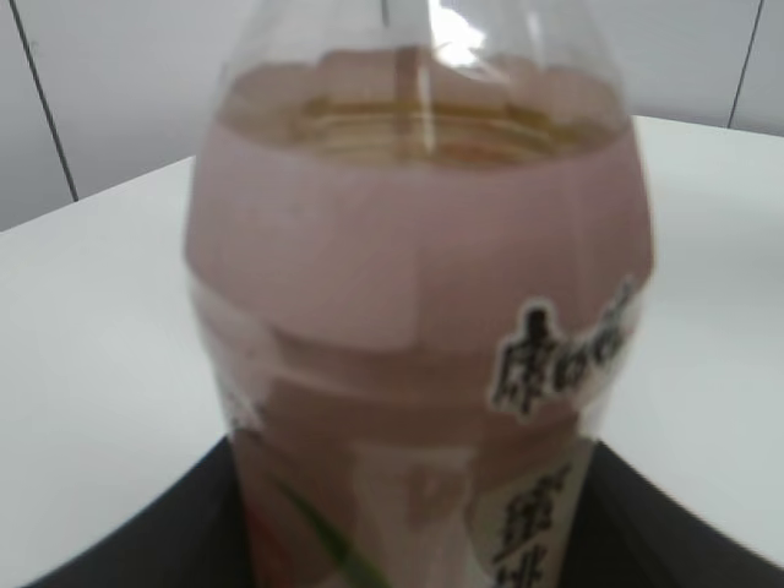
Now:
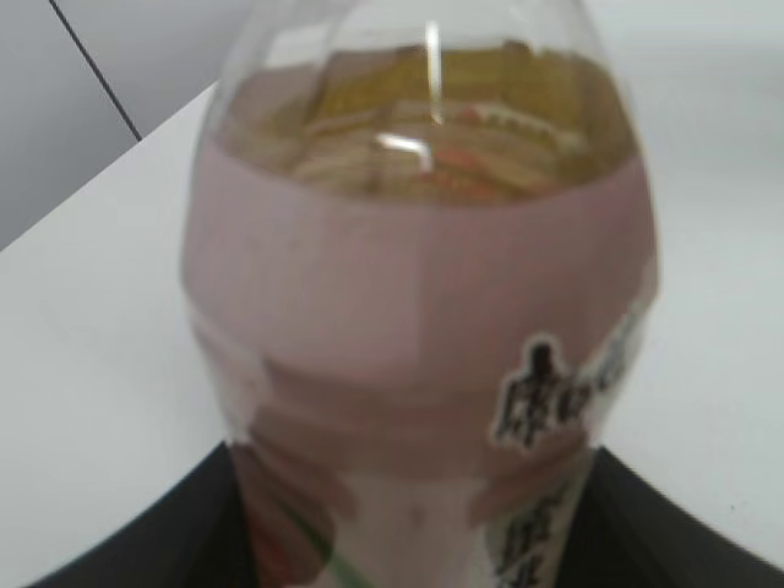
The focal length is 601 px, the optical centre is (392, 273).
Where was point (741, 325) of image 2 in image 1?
[662, 458]
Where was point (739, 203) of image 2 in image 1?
[660, 348]
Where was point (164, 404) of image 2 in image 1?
[43, 460]
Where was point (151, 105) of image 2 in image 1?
[101, 175]
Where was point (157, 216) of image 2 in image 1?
[84, 268]
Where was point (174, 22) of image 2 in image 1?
[147, 105]
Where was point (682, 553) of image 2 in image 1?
on the gripper
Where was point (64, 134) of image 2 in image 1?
[2, 180]
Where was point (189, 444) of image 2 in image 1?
[62, 507]
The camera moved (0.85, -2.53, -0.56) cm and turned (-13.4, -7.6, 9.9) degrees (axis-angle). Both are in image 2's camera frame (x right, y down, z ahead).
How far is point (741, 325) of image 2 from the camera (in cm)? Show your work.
Same point in image 1: (662, 458)
Lens distortion: small
Corrected for the turn = (662, 458) rotated by (13.4, 7.6, -9.9) degrees = (770, 263)
Parallax in y = 263 − 325 = -62 px
Pixels from centre = 263 − 273 = -10 px
Depth = (focal length × move down − pixels from centre × move ahead) ÷ parallax = (601 × (-2.53) − (-10) × (-0.56)) ÷ (-62) = (-1520.53 − 5.6) ÷ (-62) = -1526.13 ÷ (-62) = 24.6 cm
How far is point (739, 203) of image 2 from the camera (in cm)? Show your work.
Same point in image 1: (660, 348)
Lens distortion: small
Corrected for the turn = (660, 348) rotated by (13.4, 7.6, -9.9) degrees = (762, 149)
Parallax in y = 149 − 203 = -54 px
Pixels from centre = 149 − 273 = -124 px
Depth = (focal length × move down − pixels from centre × move ahead) ÷ parallax = (601 × (-2.53) − (-124) × (-0.56)) ÷ (-54) = (-1520.53 − 69.44) ÷ (-54) = -1589.97 ÷ (-54) = 29.4 cm
